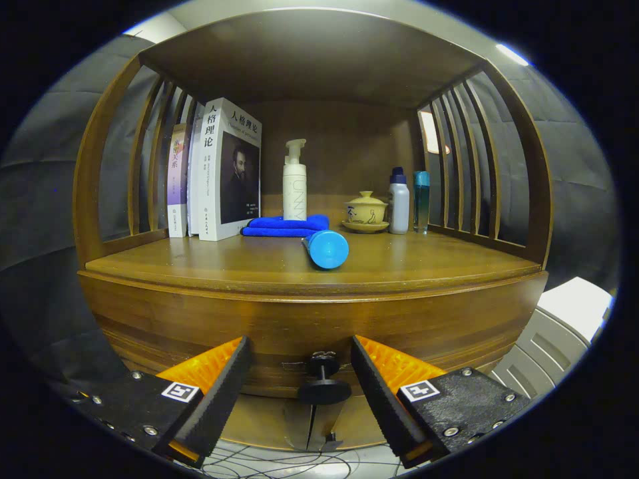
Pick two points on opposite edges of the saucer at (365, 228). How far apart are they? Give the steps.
Real size ≈ 7.5 cm
Edges: (345, 227), (387, 227)
Size in the image = 387 - 345 = 42 px
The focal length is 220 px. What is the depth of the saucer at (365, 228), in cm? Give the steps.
Depth = focal length · real size / size in the image = 220 · 7.5 / 42 = 39.3 cm
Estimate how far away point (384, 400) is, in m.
0.07
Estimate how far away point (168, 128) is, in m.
0.28
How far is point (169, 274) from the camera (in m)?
0.15
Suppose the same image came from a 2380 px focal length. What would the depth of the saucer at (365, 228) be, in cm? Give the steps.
Depth = focal length · real size / size in the image = 2380 · 7.5 / 42 = 425.0 cm
